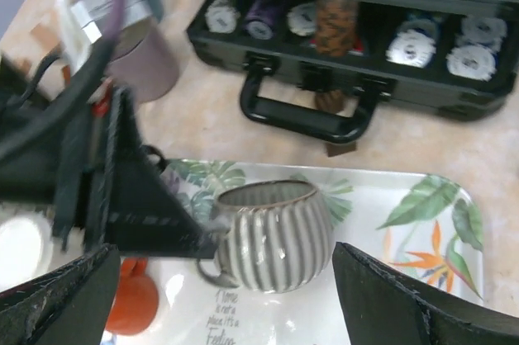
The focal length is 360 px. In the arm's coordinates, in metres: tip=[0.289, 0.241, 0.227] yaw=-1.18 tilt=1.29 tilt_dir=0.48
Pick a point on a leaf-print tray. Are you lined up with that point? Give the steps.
Leaf-print tray: at (239, 342)
Spot straight below the gripper: (276, 293)
Gap right in the image ≈ -0.051 m
Gap up in the image ≈ -0.029 m
Image right, in the arm's axes = (cos(yaw), sin(yaw)) = (cos(-1.18), sin(-1.18)) = (0.381, -0.925)
Image up, in the arm's axes = (-sin(yaw), cos(yaw)) = (0.925, 0.381)
Move = gap right × image right + gap up × image up = -0.051 × (0.381, -0.925) + (-0.029) × (0.925, 0.381) = (-0.046, 0.036) m
Goal = tip + move = (0.289, 0.241) + (-0.046, 0.036) = (0.243, 0.277) m
Distance to move = √((-0.046)² + 0.036²) = 0.058 m
Lined up (within 0.02 m)? 0.058 ≥ 0.02, so no
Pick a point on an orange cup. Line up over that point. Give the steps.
Orange cup: at (134, 309)
Spot straight below the gripper: (276, 293)
Gap right in the image ≈ -0.145 m
Gap up in the image ≈ -0.001 m
Image right, in the arm's axes = (cos(yaw), sin(yaw)) = (cos(-1.18), sin(-1.18)) = (0.381, -0.925)
Image up, in the arm's axes = (-sin(yaw), cos(yaw)) = (0.925, 0.381)
Move = gap right × image right + gap up × image up = -0.145 × (0.381, -0.925) + (-0.001) × (0.925, 0.381) = (-0.056, 0.134) m
Goal = tip + move = (0.289, 0.241) + (-0.056, 0.134) = (0.233, 0.375) m
Distance to move = √((-0.056)² + 0.134²) = 0.145 m
Lined up to begin with (within 0.02 m)? 0.145 ≥ 0.02, so no
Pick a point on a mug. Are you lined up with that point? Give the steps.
Mug: at (270, 224)
Spot straight below the gripper: (276, 293)
Gap right in the image ≈ 0.003 m
Gap up in the image ≈ 0.043 m
Image right, in the arm's axes = (cos(yaw), sin(yaw)) = (cos(-1.18), sin(-1.18)) = (0.381, -0.925)
Image up, in the arm's axes = (-sin(yaw), cos(yaw)) = (0.925, 0.381)
Move = gap right × image right + gap up × image up = 0.003 × (0.381, -0.925) + 0.043 × (0.925, 0.381) = (0.041, 0.014) m
Goal = tip + move = (0.289, 0.241) + (0.041, 0.014) = (0.330, 0.255) m
Distance to move = √(0.041² + 0.014²) = 0.043 m
Lined up (within 0.02 m)? 0.043 ≥ 0.02, so no
